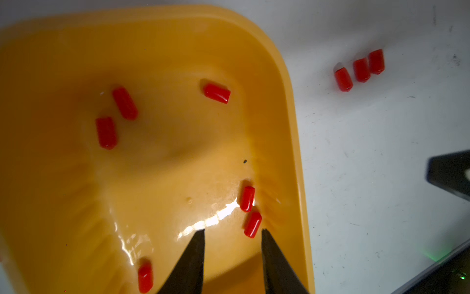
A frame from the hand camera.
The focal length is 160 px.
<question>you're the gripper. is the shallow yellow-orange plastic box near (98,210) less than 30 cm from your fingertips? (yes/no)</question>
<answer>yes</answer>
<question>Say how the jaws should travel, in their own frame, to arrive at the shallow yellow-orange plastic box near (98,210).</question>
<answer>left by 11.3 cm, then down by 2.1 cm, then forward by 3.8 cm</answer>
